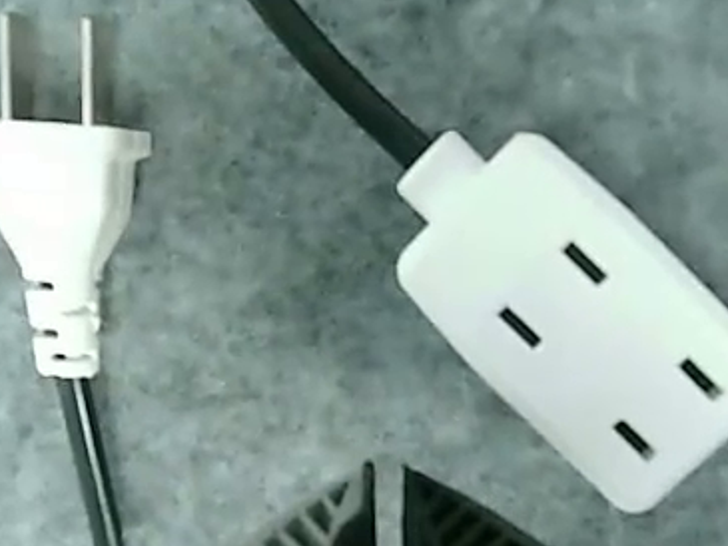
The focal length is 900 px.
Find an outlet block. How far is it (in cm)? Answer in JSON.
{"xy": [591, 321], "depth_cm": 11.9}
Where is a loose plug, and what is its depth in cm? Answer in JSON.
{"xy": [52, 198], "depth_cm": 13.0}
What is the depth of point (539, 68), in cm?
13.2
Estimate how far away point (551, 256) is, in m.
0.119
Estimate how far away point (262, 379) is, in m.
0.147
